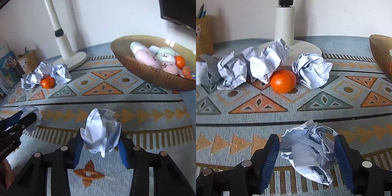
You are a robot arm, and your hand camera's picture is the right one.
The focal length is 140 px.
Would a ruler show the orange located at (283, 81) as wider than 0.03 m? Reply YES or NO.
YES
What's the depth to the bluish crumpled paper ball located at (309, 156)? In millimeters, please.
Close to 108 mm.
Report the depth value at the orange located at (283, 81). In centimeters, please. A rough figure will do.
It's 20 cm away.
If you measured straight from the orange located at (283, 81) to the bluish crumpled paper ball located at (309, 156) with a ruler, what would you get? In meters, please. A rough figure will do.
0.12 m or so.
